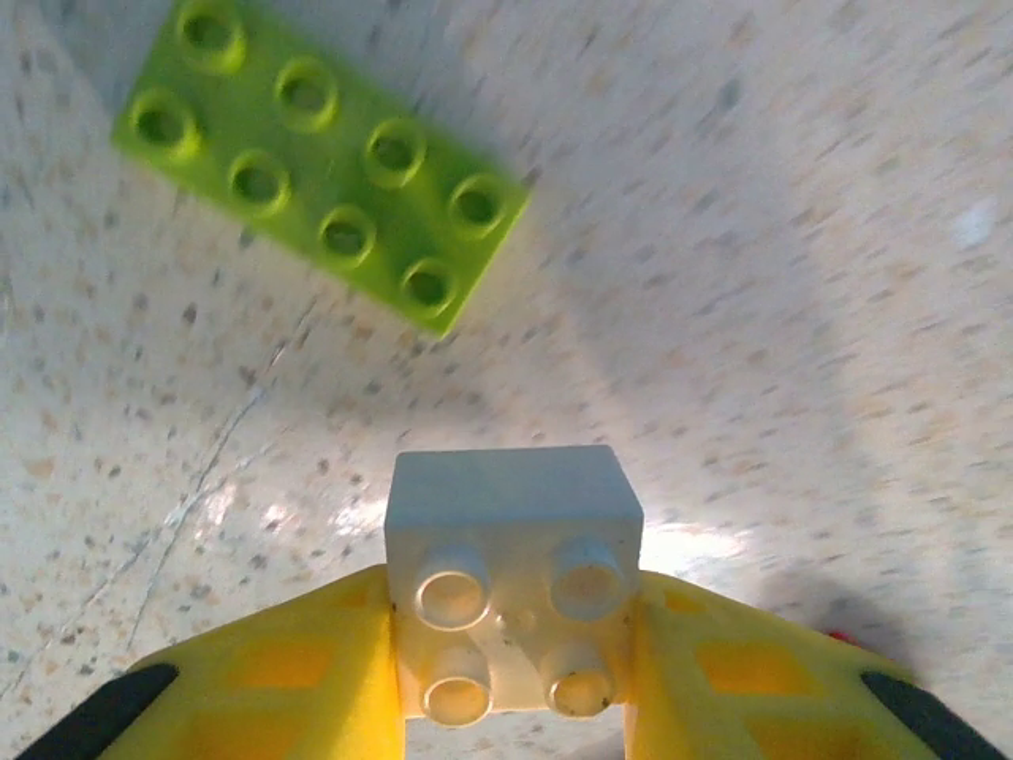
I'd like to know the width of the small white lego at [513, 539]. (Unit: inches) 1.3 in
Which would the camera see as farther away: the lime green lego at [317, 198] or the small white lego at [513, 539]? the lime green lego
